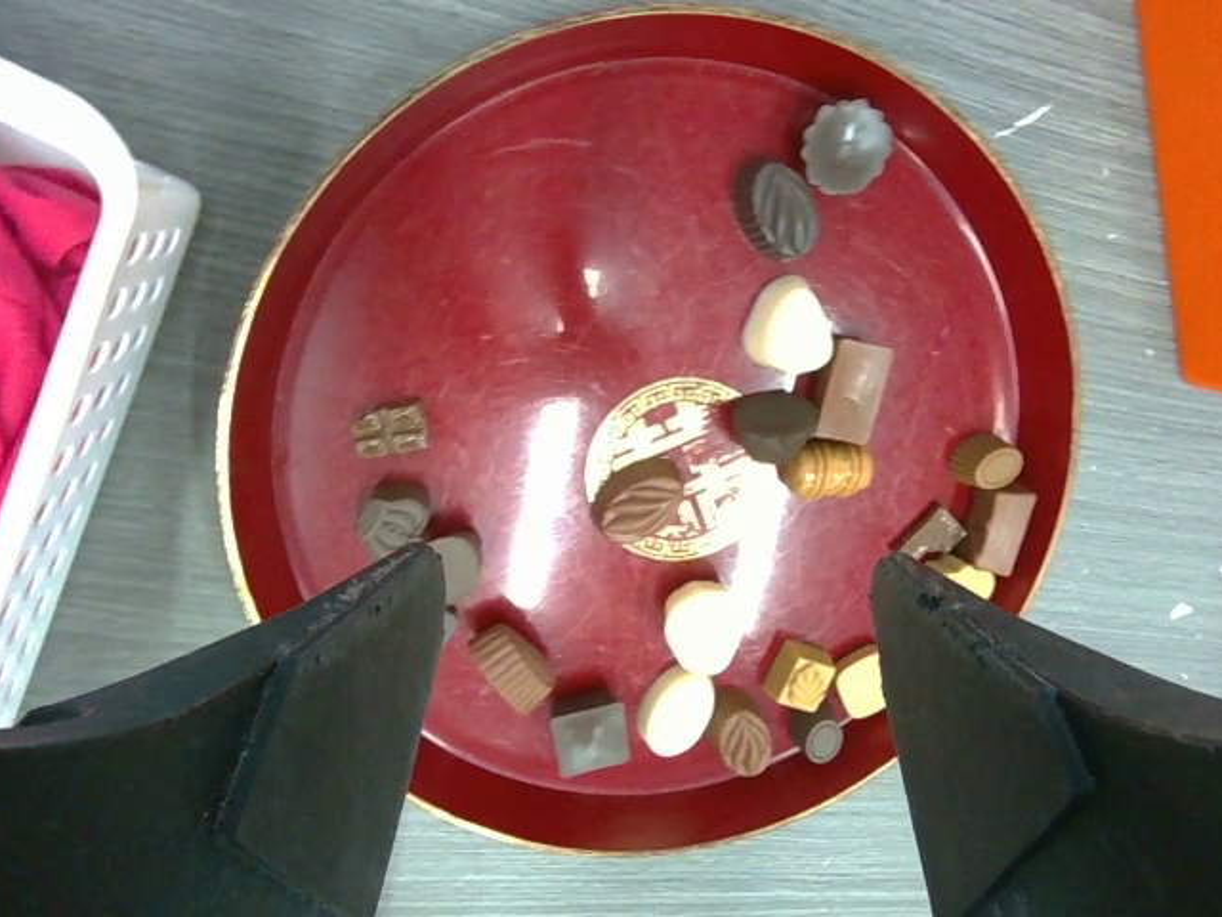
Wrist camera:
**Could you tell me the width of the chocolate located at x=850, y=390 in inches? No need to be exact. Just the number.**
1

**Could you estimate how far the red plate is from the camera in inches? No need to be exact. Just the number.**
11

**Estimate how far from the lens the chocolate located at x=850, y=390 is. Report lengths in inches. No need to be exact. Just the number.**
12

